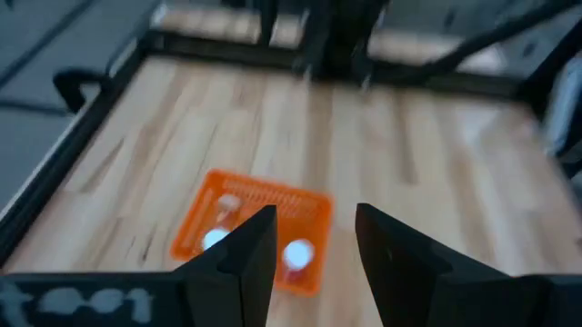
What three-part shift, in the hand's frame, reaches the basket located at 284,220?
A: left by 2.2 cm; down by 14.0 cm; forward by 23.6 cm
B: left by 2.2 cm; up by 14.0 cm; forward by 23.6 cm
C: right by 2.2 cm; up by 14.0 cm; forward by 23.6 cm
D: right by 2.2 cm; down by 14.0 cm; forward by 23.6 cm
A: left by 2.2 cm; down by 14.0 cm; forward by 23.6 cm
